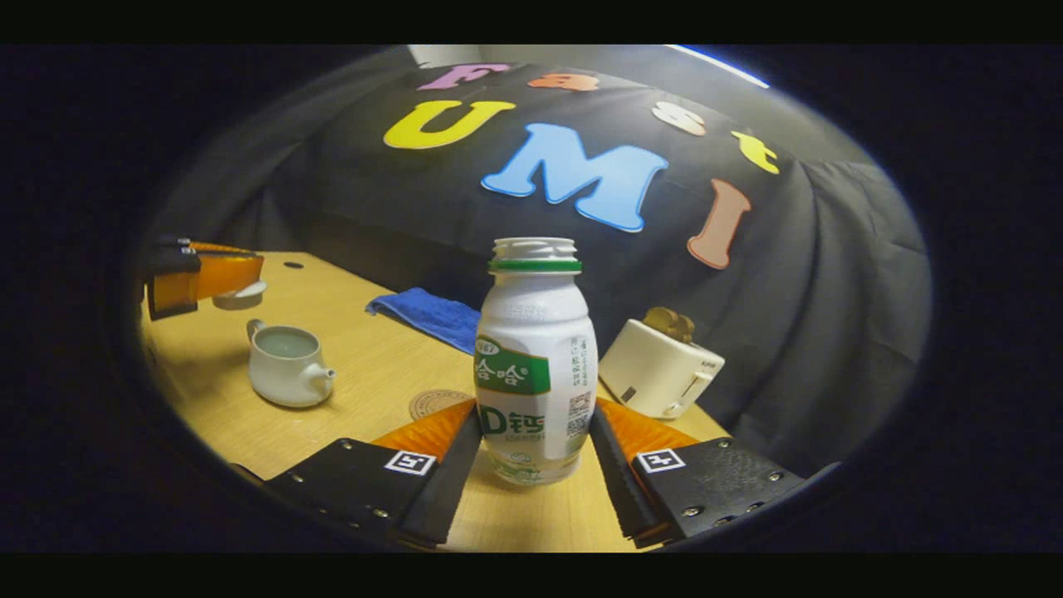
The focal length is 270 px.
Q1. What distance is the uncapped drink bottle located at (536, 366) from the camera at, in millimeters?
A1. 104 millimeters.

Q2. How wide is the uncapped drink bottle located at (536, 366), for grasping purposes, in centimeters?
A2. 5.4 centimeters.

